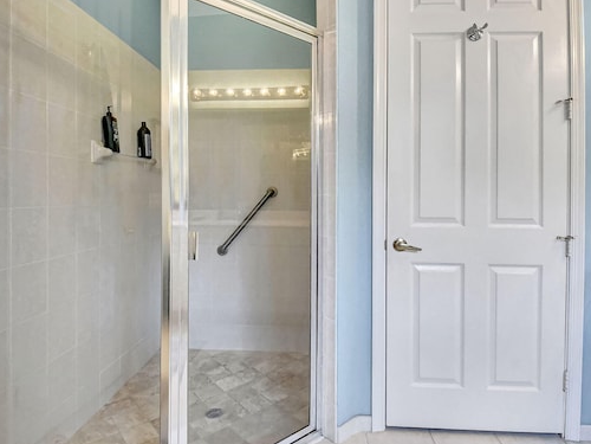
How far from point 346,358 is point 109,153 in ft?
5.03

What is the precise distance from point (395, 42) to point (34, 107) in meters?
1.60

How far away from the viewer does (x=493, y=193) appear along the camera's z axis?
1672 millimetres

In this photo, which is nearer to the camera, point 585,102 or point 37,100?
point 37,100

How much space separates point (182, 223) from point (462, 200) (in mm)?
1288

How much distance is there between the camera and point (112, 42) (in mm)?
1679

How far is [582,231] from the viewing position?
1.64m

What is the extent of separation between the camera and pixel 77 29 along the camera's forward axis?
1525 millimetres

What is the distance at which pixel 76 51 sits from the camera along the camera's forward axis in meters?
1.52

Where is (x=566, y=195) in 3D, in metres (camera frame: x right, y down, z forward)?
(1.25, -0.12, 1.65)

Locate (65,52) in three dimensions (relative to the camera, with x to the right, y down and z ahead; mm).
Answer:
(-1003, -734, 1472)

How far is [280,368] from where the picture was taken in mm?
1792

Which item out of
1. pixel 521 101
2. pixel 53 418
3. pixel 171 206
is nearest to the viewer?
pixel 171 206

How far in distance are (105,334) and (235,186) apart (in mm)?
1008

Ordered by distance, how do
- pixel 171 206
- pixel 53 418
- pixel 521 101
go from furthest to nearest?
pixel 521 101 > pixel 53 418 > pixel 171 206

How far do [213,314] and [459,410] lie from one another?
4.20 feet

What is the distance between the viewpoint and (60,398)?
1.46m

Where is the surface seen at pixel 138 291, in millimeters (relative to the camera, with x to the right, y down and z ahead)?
(-776, 345, 1652)

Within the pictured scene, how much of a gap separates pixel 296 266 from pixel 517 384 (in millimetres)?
1191

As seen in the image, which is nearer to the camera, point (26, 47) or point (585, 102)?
point (26, 47)

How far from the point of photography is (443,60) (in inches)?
66.1

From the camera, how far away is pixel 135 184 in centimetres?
164

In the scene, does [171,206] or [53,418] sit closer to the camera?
[171,206]
